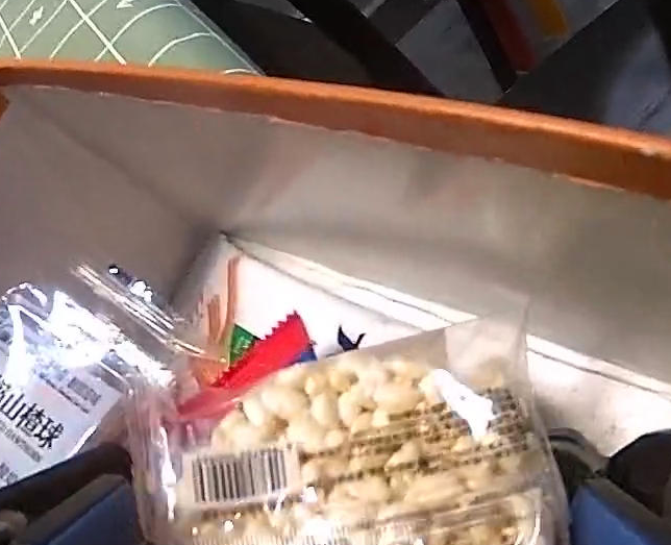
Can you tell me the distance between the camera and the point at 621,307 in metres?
0.147

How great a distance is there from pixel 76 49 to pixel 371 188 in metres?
0.332

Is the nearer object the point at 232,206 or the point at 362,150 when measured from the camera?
the point at 362,150

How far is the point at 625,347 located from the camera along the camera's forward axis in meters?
0.170

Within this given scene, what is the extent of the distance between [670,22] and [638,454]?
51.0 cm

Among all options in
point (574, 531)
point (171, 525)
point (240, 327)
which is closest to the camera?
point (574, 531)

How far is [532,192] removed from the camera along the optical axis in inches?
4.56

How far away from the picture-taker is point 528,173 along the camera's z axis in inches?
4.32

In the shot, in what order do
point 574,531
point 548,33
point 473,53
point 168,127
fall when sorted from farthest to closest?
point 473,53 → point 548,33 → point 168,127 → point 574,531

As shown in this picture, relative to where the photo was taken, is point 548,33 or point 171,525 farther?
point 548,33

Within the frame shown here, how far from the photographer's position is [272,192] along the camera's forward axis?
196 mm

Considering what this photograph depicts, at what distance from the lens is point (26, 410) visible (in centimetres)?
19.1

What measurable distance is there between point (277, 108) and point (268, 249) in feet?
0.446

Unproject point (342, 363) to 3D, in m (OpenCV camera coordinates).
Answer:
(0.001, 0.019, 0.165)

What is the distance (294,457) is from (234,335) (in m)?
0.108

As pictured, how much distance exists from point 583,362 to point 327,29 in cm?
56.3

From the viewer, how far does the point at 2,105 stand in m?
0.215

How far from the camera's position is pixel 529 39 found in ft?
3.471

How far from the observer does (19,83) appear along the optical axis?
8.04 inches

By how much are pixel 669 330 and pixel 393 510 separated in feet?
0.212

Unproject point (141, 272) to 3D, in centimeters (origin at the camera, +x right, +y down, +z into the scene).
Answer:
(-6.8, 0.0, 27.0)

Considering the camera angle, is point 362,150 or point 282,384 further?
point 282,384

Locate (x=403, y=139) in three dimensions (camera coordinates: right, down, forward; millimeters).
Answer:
(11, -21, 121)
